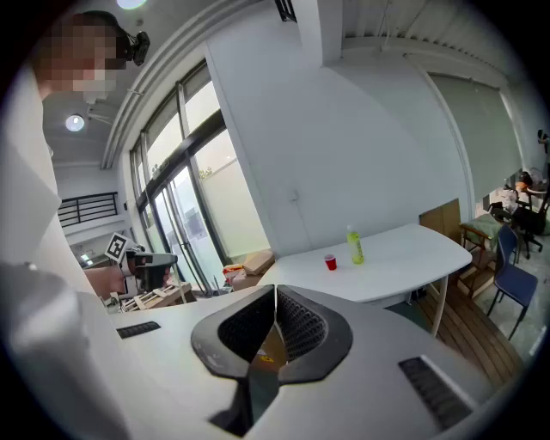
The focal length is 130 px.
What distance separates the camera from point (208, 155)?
1581 millimetres

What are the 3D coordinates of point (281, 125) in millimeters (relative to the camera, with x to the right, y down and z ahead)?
(31, -846, 975)

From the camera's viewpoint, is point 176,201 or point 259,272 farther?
point 176,201

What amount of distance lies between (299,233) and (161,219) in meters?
2.718

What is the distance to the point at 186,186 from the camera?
175.2 cm

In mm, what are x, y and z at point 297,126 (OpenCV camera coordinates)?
(167, -806, 944)

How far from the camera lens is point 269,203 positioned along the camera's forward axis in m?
1.144

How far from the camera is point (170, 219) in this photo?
6.497 feet

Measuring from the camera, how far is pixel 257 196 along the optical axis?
1.151 metres

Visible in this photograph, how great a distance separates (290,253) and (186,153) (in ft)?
6.556

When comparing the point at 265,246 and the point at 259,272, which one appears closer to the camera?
the point at 259,272

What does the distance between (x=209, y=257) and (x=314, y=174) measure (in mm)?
1886

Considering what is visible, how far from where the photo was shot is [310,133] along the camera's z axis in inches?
36.64

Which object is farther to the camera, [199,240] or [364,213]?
[199,240]

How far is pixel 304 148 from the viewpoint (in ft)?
3.184

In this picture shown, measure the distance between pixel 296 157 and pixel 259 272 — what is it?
989 millimetres

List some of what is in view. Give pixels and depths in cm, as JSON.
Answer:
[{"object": "cup", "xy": [331, 262], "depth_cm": 65.8}]

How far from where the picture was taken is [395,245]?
58.3cm
